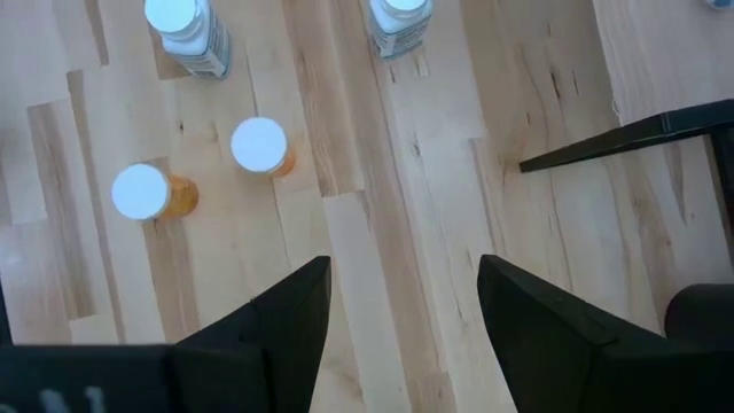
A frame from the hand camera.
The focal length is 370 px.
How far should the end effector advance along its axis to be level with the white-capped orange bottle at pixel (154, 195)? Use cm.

about 18.6 centimeters

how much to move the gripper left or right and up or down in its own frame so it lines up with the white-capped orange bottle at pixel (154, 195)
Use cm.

18.6 centimeters to the left, 3.8 centimeters down

